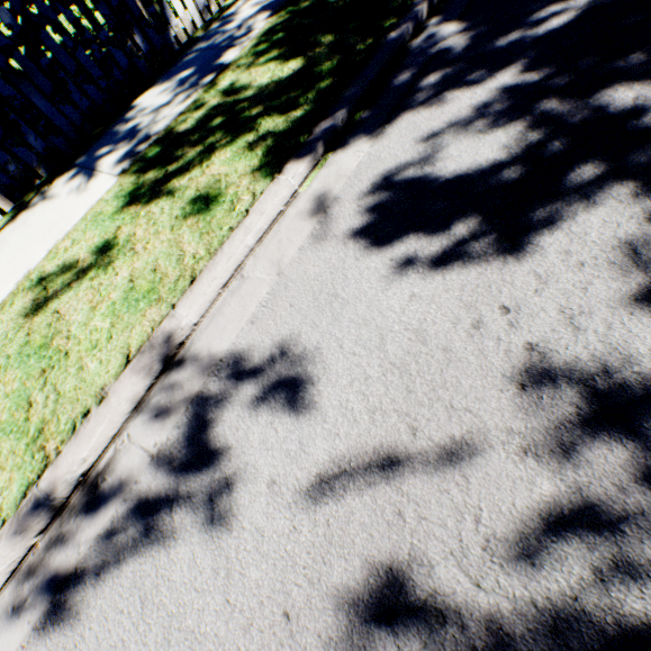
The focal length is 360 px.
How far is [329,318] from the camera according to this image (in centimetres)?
222

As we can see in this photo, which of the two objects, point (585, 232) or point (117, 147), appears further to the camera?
point (117, 147)

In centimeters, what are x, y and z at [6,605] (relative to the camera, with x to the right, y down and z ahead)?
(-175, 154, 203)

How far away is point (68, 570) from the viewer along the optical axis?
200 centimetres

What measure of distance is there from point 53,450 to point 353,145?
3.05m

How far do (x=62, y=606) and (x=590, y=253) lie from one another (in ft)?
10.9

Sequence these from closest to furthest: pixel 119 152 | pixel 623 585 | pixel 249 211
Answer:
pixel 623 585 < pixel 249 211 < pixel 119 152

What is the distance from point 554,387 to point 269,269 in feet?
6.20

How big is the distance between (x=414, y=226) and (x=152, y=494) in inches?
88.5

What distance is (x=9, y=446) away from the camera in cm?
244

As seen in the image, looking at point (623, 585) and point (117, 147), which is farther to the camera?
point (117, 147)

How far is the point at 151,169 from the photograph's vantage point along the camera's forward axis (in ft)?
12.0

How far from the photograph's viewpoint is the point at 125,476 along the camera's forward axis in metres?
2.17

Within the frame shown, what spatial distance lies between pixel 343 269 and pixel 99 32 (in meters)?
4.73

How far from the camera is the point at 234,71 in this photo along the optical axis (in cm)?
414

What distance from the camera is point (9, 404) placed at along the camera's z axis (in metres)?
2.64

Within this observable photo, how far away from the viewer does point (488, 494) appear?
1.51 m

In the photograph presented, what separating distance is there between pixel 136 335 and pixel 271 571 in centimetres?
175

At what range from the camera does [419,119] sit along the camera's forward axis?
9.35 feet

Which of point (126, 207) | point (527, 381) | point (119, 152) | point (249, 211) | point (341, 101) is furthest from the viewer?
point (119, 152)

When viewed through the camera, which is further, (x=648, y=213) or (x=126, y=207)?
(x=126, y=207)

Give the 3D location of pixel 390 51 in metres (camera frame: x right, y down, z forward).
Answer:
(0.60, -2.51, 3.29)

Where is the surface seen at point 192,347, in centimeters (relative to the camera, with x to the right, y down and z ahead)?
(-90, 15, 249)
